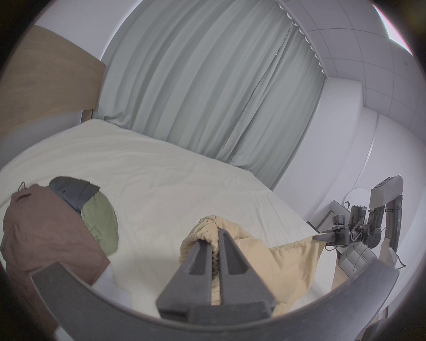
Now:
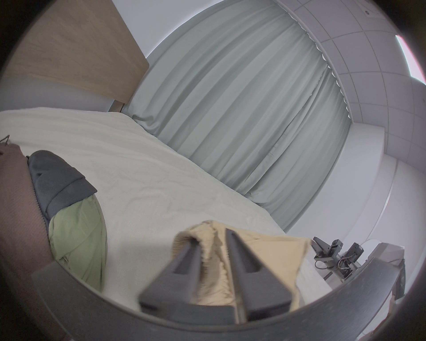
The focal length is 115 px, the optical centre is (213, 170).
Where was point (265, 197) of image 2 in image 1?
[245, 159]
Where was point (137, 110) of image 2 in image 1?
[106, 111]
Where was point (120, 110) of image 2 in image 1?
[91, 116]
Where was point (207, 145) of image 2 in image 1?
[179, 124]
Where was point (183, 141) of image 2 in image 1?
[156, 126]
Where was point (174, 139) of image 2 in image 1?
[148, 126]
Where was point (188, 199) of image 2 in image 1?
[166, 175]
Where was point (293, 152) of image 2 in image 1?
[265, 113]
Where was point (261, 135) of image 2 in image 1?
[229, 102]
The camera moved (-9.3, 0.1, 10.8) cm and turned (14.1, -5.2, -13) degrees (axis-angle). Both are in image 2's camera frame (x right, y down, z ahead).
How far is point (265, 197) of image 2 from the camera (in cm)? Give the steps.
Same point in image 1: (245, 159)
Lens distortion: small
Without the rotation = (245, 159) rotated by (-14.1, 5.2, 13) degrees = (256, 196)
Shift in x = 256 - 265 = -9 px, too small to triangulate
Depth by eye ≈ 133.5 cm
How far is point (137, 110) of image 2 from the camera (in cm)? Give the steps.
Same point in image 1: (106, 111)
Lens distortion: too large to triangulate
Depth by eye ≈ 75.4 cm
